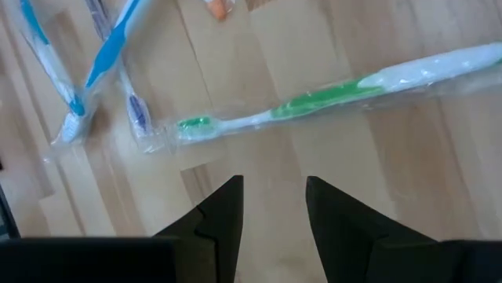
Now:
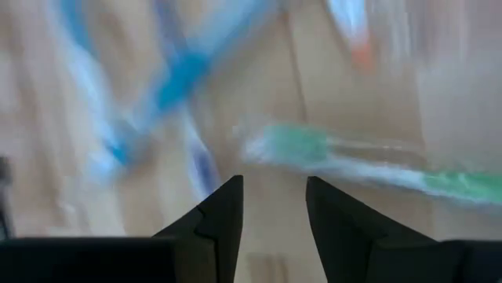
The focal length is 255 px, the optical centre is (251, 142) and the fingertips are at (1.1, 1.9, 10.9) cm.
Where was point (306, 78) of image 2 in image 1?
[196, 45]
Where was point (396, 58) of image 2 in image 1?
[238, 9]
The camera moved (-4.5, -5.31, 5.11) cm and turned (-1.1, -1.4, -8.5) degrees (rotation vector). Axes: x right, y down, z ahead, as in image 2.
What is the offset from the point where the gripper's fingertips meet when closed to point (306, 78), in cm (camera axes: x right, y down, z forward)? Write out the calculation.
Same point in image 1: (196, 45)
Lens distortion: small
With the camera's turn undone = (196, 45) rotated by (1.1, 1.4, 8.5) degrees = (217, 33)
Disparity in x = 217 − 306 = -89 px
Pixels from centre = 217 − 251 = -34 px
Depth = (focal length × move right − pixels from centre × move ahead) ÷ disparity = (255 × (-4.5) − (-34) × 5.11) ÷ (-89) = (-1147.5 − (-173.74)) ÷ (-89) = -973.76 ÷ (-89) = 10.9 cm
Right of the camera = (x − centre x) × depth ÷ focal length = (306 − 251) × 10.9 ÷ 255 = 2.4 cm
Down from the camera = (y − centre y) × depth ÷ focal length = (78 − 142) × 10.9 ÷ 255 = -2.7 cm
From the fingertips = (right, down, depth) − fingertips = (2.4, -2.7, 10.9) − (1.1, 1.9, 10.9) = (1.3, -4.6, 0.0) cm
If I closed now, would that point be between the fingertips? no
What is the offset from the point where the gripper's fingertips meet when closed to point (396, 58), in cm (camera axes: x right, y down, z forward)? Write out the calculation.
Same point in image 1: (238, 9)
Lens distortion: small
With the camera's turn undone = (238, 9) rotated by (1.1, 1.4, 8.5) degrees = (264, 3)
Disparity in x = 264 − 396 = -132 px
Pixels from centre = 264 − 251 = 13 px
Depth = (focal length × move right − pixels from centre × move ahead) ÷ disparity = (255 × (-4.5) − 13 × 5.11) ÷ (-132) = (-1147.5 − 66.43) ÷ (-132) = -1213.93 ÷ (-132) = 9.2 cm
Right of the camera = (x − centre x) × depth ÷ focal length = (396 − 251) × 9.2 ÷ 255 = 5.2 cm
Down from the camera = (y − centre y) × depth ÷ focal length = (58 − 142) × 9.2 ÷ 255 = -3.0 cm
From the fingertips = (right, down, depth) − fingertips = (5.2, -3.0, 9.2) − (1.1, 1.9, 10.9) = (4.1, -4.9, -1.7) cm
If I closed now, would that point be between the fingertips? no
